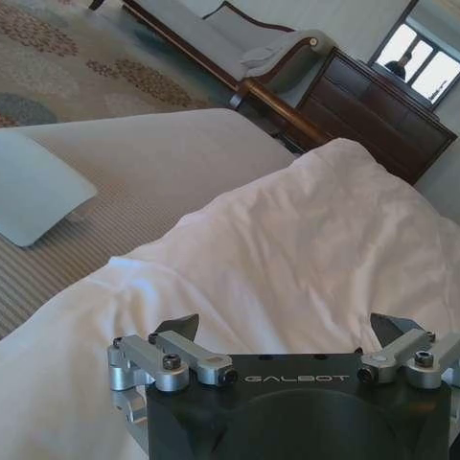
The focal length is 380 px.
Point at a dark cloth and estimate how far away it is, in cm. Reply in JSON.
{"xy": [394, 67], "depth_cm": 304.7}
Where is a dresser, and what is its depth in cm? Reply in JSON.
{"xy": [356, 103], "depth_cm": 284.5}
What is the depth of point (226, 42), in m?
3.04
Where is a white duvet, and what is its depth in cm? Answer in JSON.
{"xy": [284, 265], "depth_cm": 54.2}
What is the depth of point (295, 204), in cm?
71.0
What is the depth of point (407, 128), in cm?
278.0
